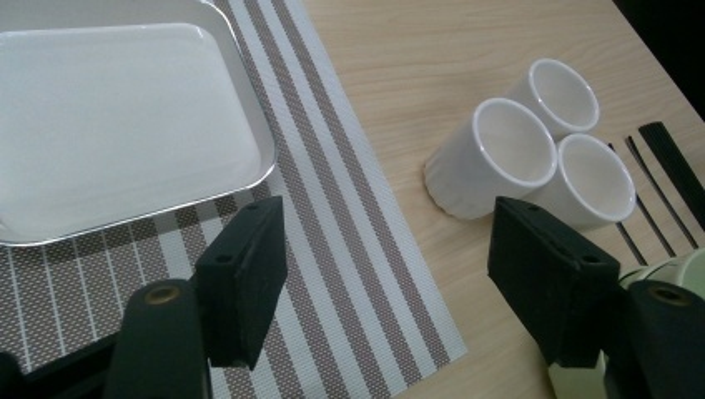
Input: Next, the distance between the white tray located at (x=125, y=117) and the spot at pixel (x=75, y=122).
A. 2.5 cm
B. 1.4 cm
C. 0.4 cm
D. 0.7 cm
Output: A
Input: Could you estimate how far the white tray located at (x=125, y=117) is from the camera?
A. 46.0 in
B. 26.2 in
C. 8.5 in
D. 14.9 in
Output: C
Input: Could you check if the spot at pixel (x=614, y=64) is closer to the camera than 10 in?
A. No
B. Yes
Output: A
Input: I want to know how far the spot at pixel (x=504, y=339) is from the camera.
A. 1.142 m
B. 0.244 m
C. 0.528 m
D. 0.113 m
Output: B
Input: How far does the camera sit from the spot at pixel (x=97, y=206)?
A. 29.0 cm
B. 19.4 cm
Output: B
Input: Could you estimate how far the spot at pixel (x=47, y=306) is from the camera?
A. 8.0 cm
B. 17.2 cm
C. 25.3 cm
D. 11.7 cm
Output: B
